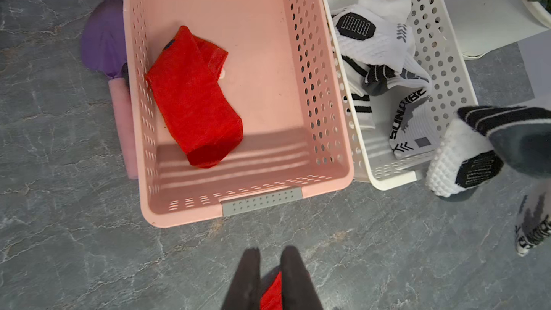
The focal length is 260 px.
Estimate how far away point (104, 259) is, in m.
0.265
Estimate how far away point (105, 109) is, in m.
0.294
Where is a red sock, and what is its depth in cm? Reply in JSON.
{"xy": [202, 121], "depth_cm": 30.3}
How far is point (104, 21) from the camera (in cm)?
29.3
